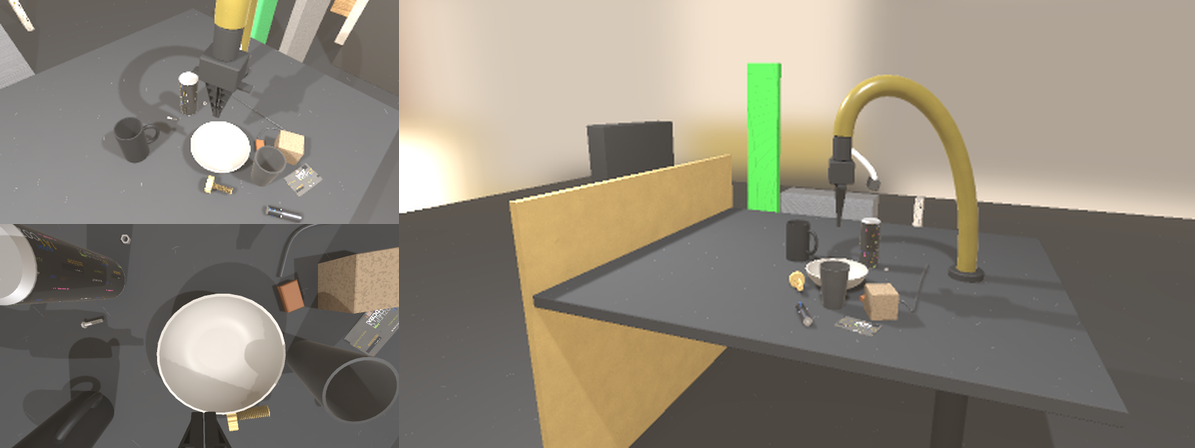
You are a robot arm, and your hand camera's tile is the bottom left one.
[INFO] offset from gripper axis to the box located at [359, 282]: right 15 centimetres, up 9 centimetres
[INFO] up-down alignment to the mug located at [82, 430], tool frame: down 9 centimetres
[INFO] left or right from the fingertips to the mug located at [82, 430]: left
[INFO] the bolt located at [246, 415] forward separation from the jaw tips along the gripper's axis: 12 centimetres
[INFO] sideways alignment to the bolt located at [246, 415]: right 6 centimetres
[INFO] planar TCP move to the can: left 10 centimetres, up 9 centimetres
